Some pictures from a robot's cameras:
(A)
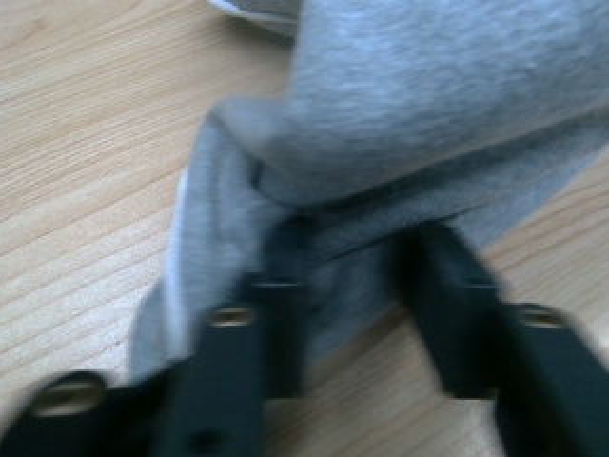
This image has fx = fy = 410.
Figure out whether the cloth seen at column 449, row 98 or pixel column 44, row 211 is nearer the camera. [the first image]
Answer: cloth seen at column 449, row 98
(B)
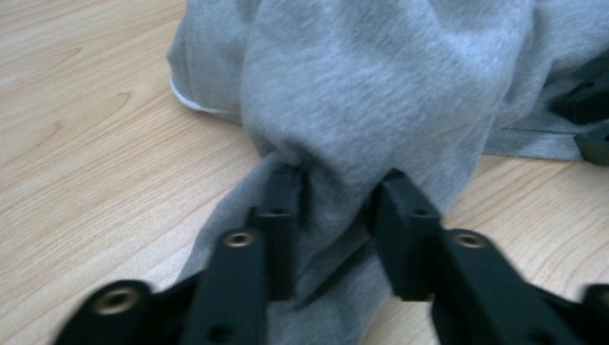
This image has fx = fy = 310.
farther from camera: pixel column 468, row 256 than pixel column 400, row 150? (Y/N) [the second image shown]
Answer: N
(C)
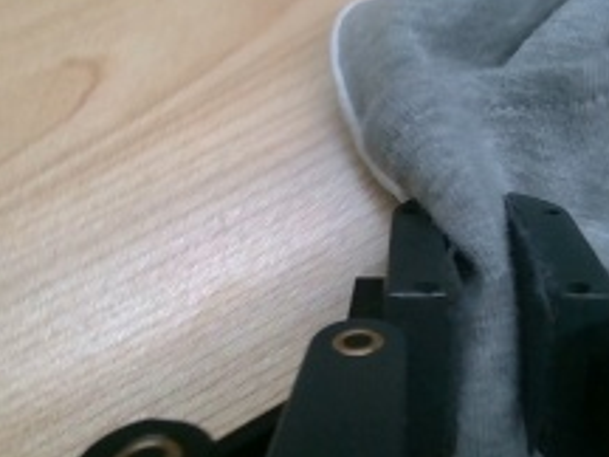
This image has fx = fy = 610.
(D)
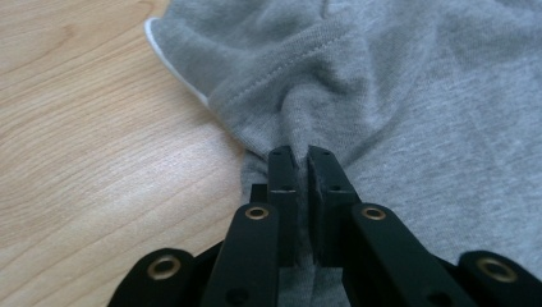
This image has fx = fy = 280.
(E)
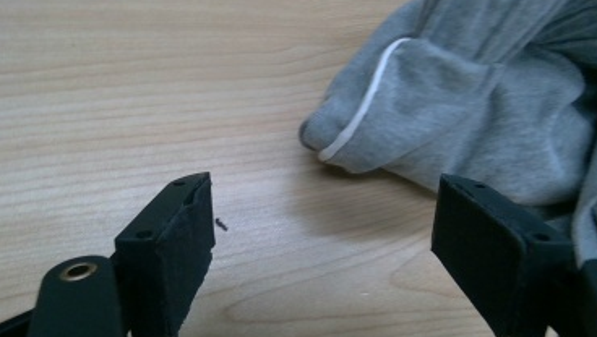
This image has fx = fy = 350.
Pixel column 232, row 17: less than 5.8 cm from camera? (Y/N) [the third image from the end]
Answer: N
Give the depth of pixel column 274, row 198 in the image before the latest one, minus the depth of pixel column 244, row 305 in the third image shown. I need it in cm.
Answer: -4.4
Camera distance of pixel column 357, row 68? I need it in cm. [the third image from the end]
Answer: 11.8
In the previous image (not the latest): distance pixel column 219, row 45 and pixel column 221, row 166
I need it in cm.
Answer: 5.2
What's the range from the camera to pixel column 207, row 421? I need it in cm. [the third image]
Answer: 11.4
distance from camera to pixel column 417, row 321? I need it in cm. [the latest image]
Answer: 12.3
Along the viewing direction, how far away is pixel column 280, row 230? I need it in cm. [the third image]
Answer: 12.4
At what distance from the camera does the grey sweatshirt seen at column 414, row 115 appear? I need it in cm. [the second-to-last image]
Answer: 11.6
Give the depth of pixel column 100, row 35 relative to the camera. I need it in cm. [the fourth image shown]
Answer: 13.9
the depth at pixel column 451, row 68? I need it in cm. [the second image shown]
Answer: 8.2
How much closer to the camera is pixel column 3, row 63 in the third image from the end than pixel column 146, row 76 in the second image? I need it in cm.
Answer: 5.7
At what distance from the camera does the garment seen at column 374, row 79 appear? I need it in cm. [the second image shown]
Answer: 8.3
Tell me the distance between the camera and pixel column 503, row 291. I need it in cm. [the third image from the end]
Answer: 8.8
